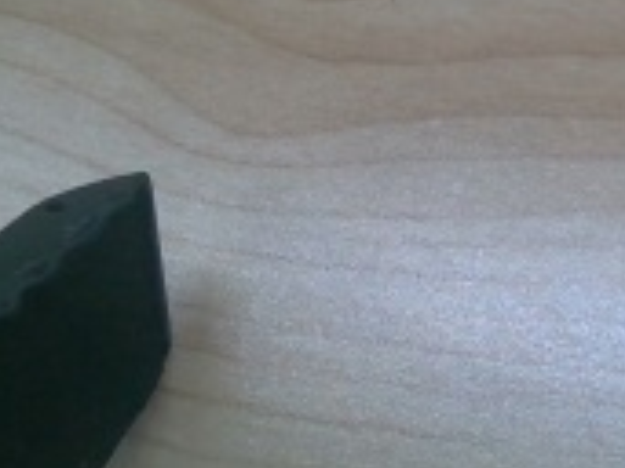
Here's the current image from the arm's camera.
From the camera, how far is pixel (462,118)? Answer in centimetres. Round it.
About 11 centimetres.
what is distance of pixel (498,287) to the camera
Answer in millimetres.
102 millimetres.
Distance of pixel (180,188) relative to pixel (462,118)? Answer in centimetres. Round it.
About 4 centimetres.
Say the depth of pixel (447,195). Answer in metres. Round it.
Pixel (447,195) sits about 0.11 metres away.
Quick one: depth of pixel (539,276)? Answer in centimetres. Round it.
Maybe 10 centimetres.
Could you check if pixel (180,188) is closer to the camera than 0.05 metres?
no
